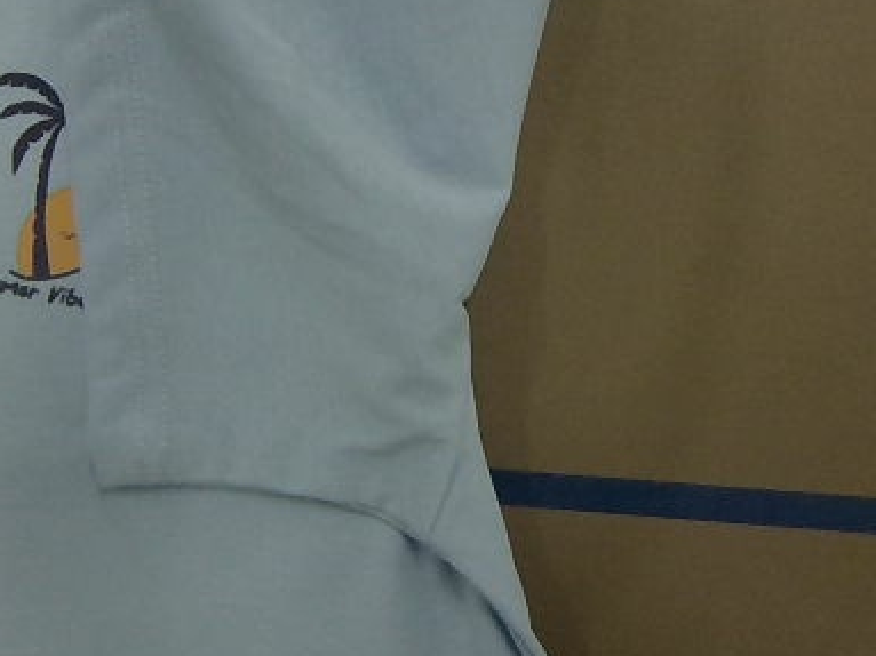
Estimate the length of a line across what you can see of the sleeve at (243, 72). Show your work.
Actual span ~ 13.2 cm
Opposite edges: (67, 34), (517, 132)
Span in the image = sqrt((517 - 67)**2 + (132 - 34)**2) = 461 px
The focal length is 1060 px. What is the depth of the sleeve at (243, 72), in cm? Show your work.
Distance from the camera = focal length * actual span / span in the image = 1060 * 13.2 / 461 = 30.4 cm
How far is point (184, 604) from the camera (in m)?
0.293
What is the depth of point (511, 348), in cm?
29.8
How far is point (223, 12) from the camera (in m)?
0.303
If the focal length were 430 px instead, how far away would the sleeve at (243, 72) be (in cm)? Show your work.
Distance from the camera = focal length * actual span / span in the image = 430 * 13.2 / 461 = 12.3 cm
